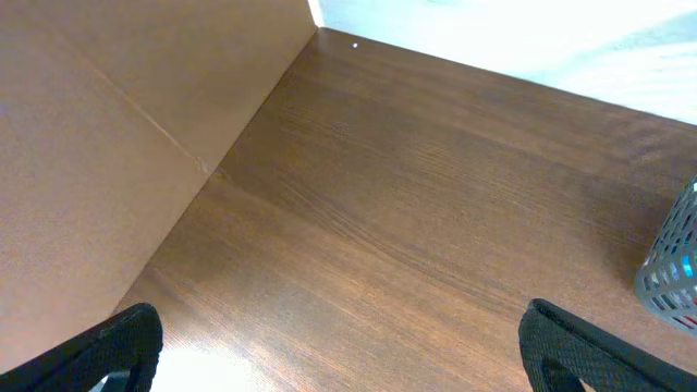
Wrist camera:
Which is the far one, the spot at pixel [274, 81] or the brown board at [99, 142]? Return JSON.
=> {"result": "spot at pixel [274, 81]"}
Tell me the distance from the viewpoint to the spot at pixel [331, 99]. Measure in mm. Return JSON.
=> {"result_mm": 727}
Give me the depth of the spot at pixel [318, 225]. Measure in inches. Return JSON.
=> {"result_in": 24.2}
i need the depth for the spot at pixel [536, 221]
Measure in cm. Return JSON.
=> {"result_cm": 55.2}
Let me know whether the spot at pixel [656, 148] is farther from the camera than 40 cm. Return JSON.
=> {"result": true}
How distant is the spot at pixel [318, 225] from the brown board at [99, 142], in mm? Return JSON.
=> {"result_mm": 344}
